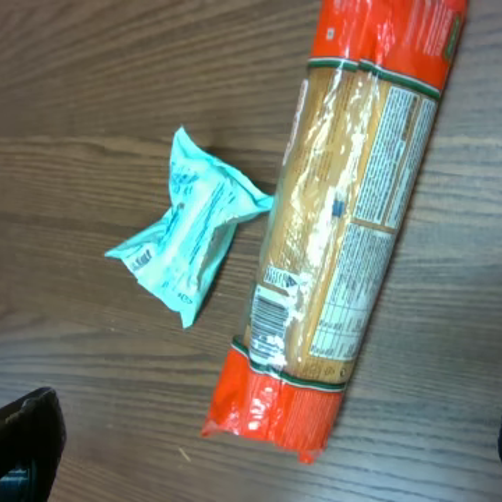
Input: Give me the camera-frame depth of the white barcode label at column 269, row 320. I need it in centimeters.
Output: It's 26.9 cm away.
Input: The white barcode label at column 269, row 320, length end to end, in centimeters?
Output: Best guess, 4.3 cm.
